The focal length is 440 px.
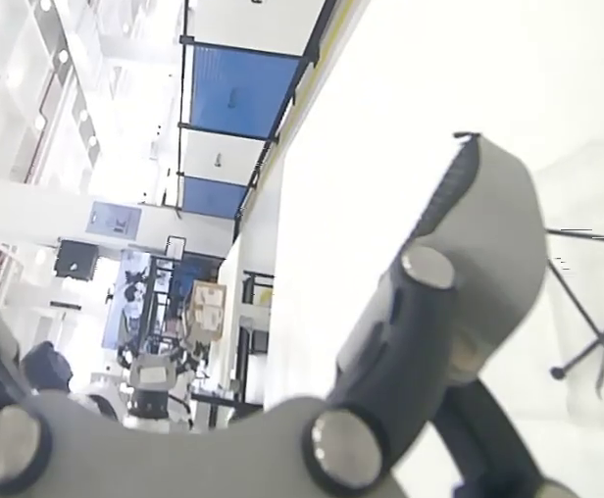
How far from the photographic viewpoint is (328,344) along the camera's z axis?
578 mm

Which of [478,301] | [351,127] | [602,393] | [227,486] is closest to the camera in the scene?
[227,486]

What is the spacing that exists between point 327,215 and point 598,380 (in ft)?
1.399

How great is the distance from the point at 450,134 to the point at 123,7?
5353 millimetres

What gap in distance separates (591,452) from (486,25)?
0.242m

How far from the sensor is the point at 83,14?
4.283 meters

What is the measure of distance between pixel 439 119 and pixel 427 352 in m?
0.319

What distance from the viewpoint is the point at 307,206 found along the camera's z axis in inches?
28.51

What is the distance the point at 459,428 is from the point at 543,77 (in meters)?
0.225

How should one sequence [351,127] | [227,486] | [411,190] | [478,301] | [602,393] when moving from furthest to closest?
[351,127], [411,190], [602,393], [478,301], [227,486]

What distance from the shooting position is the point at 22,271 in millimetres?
4395

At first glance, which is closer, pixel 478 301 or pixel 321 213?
pixel 478 301

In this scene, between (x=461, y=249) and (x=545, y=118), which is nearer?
(x=461, y=249)

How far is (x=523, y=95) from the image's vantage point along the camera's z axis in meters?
0.268

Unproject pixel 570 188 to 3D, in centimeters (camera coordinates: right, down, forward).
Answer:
(12.6, -3.4, 23.7)

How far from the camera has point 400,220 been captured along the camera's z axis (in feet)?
1.388

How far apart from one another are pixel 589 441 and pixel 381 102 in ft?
1.107

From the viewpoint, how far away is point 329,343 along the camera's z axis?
0.579 metres

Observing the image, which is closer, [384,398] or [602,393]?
[384,398]

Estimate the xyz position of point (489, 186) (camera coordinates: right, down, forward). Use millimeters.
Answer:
(36, -14, 93)

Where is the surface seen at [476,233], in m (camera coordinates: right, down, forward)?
(0.031, -0.004, 0.090)

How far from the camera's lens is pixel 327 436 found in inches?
2.62

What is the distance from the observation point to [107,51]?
450.2cm
